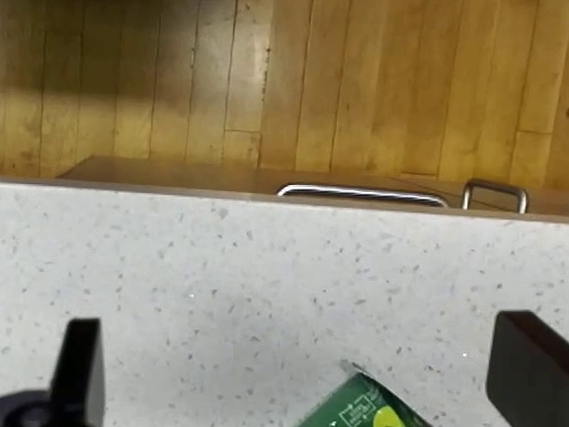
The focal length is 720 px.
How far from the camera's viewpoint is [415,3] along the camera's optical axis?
120.6 cm

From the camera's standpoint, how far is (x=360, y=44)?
1201 mm

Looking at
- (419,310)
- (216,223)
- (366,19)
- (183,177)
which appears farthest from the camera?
(366,19)

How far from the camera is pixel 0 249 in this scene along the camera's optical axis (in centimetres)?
29.2

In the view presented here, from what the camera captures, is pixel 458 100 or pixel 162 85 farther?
pixel 458 100

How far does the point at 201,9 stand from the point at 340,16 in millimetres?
219

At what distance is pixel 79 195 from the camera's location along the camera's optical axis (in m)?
0.295

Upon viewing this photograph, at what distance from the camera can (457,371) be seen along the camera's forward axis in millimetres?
336

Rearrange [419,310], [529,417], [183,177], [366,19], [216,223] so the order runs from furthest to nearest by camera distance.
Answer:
[366,19]
[183,177]
[419,310]
[216,223]
[529,417]

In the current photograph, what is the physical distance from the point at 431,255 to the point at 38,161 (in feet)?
3.052

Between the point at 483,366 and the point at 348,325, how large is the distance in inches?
2.53

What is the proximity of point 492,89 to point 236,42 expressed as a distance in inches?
16.61

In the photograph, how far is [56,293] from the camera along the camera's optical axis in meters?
0.299

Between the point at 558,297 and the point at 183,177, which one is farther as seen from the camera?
the point at 183,177

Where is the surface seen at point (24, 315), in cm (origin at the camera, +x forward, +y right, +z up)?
(29.7, -11.2, -4.4)

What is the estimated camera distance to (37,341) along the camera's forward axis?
300mm

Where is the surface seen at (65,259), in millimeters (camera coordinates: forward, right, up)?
(297, -93, -19)

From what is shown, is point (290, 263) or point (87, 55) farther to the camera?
point (87, 55)

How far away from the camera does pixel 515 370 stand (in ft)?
0.517

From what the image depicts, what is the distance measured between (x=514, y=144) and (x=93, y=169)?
0.693 m

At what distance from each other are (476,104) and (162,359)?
3.402 feet

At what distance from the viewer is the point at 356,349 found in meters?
0.326

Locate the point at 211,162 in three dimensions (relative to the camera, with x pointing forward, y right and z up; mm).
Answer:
(1183, -120, 83)
